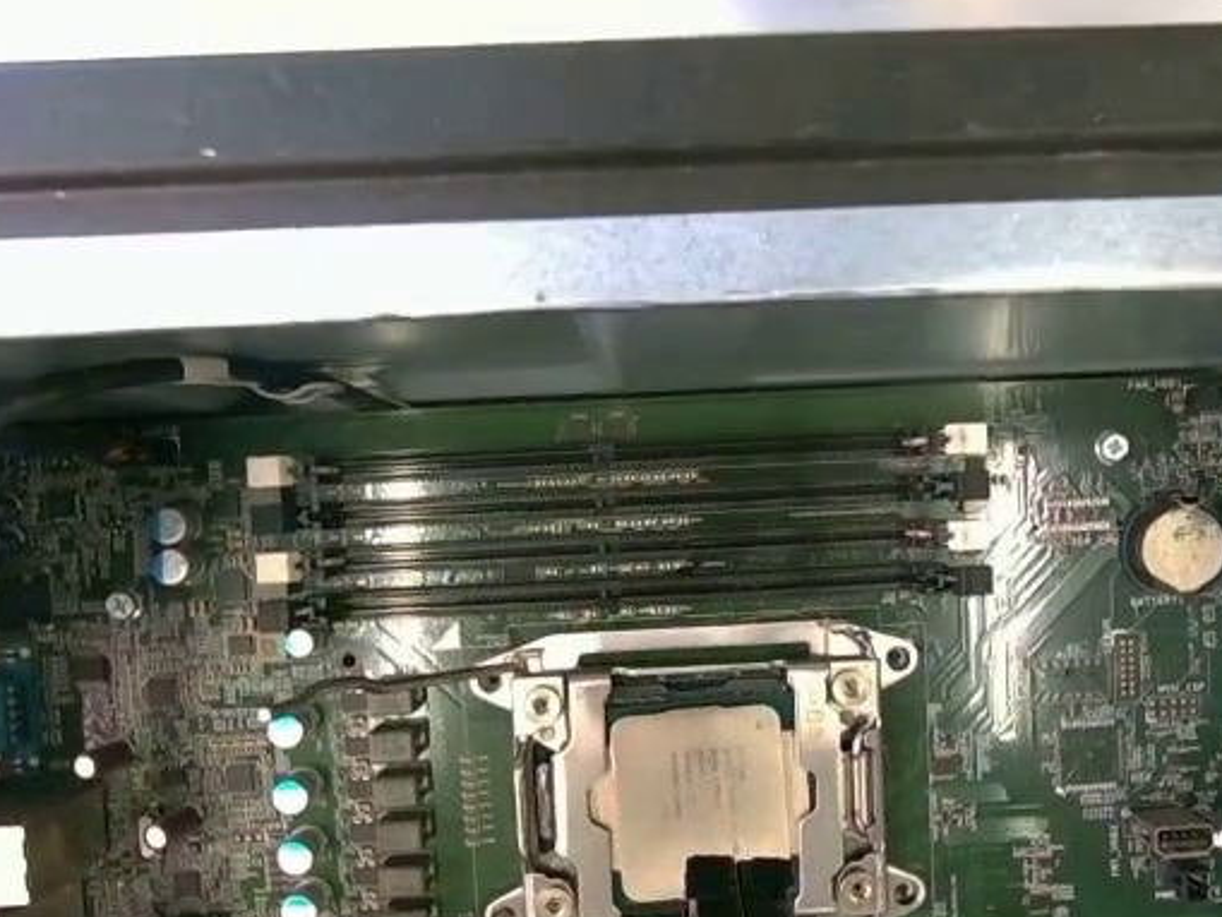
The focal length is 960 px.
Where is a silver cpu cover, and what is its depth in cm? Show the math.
Position in the image: (623, 798)
Edge pixels: (518, 797), (880, 778)
Span in the image = sqrt((880 - 518)**2 + (797 - 778)**2) = 362 px
Real span ~ 8.2 cm
Depth = focal length * real span / span in the image = 960 * 8.2 / 362 = 21.7 cm
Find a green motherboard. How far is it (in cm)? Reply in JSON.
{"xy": [1076, 558], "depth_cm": 22.2}
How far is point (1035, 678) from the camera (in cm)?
22.3
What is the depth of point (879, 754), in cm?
21.7
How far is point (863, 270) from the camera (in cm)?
6.9
